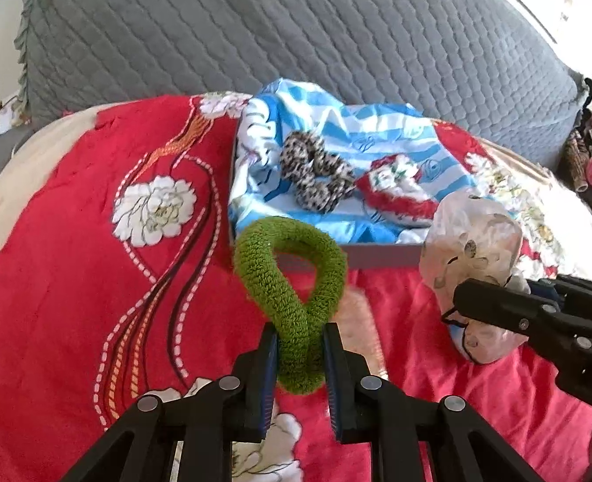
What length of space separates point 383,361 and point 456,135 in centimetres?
55.4

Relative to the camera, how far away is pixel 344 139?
1.178ft

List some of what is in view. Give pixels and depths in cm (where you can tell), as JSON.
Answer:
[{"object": "blue striped cloth", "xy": [351, 134], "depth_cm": 35.1}, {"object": "green scrunchie", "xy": [291, 266], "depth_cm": 22.6}, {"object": "bed", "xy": [43, 276]}, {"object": "grey tray", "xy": [377, 254], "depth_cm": 23.1}, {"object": "leopard scrunchie", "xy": [316, 173], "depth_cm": 28.5}]

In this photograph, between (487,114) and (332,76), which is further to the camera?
(487,114)

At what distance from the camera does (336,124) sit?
344mm

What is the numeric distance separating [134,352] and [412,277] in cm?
24.8

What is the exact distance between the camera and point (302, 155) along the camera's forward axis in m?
0.267

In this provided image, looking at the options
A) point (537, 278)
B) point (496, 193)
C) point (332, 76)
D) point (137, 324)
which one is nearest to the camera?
point (137, 324)

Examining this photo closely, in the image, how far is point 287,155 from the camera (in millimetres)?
268

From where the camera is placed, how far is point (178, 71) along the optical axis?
448mm

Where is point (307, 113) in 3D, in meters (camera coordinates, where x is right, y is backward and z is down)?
(0.014, -0.326, -0.166)

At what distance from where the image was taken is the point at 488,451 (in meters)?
0.038

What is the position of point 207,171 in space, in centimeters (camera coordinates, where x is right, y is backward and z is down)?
(-9.8, -28.6, -7.9)

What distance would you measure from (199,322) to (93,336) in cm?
8.7

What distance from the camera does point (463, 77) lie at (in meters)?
0.569

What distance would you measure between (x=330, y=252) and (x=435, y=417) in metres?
0.092

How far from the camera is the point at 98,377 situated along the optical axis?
13.4 centimetres

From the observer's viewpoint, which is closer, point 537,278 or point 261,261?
point 261,261
